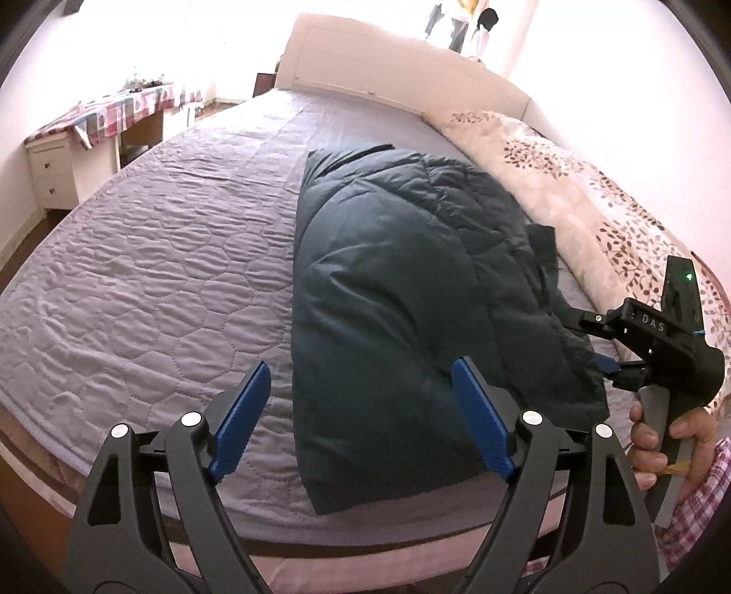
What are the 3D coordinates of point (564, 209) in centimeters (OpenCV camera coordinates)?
(61.9, -25.8, 65.9)

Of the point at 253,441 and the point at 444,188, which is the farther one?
the point at 444,188

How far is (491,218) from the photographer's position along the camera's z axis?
0.192 m

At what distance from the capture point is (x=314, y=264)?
18.3cm

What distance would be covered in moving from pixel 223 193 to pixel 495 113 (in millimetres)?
1573

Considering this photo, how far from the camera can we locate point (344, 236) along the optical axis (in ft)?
0.603

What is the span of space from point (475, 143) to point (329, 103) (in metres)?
0.768

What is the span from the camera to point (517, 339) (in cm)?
14.9

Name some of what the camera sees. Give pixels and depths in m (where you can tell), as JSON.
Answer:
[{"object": "wide bed", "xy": [151, 256], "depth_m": 0.244}, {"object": "puffy dark jacket", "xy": [393, 293], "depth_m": 0.152}, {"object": "small table", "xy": [114, 110]}]

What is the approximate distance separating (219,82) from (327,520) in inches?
164.25

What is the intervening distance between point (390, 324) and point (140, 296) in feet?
0.782

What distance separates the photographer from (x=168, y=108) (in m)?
1.142

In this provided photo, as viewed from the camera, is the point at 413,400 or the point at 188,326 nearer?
the point at 413,400

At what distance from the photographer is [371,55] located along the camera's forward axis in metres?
1.335

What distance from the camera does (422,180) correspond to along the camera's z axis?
21.0cm

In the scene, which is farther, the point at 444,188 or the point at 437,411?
the point at 444,188

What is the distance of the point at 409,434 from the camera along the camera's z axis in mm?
123

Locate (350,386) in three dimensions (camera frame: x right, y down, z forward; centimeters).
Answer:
(-0.6, 4.6, 13.3)
